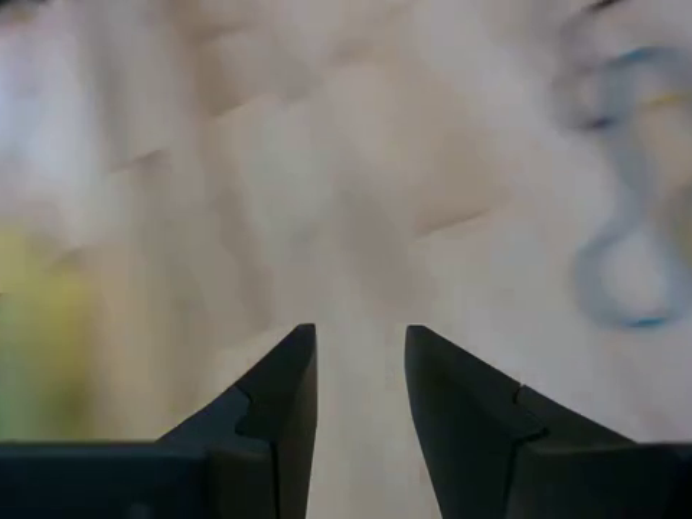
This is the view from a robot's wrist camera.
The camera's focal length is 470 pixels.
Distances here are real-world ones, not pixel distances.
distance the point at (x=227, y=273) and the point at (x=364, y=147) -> Around 107 millimeters
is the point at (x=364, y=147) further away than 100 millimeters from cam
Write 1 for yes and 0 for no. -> 1
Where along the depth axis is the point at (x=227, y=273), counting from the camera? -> Around 263 millimeters
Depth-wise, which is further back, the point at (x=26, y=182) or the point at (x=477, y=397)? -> The point at (x=26, y=182)
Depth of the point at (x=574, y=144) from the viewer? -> Around 238 millimeters
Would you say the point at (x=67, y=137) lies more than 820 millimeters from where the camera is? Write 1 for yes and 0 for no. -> 0
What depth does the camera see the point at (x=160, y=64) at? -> Around 346 millimeters
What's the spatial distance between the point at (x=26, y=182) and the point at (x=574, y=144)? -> Around 370 millimeters
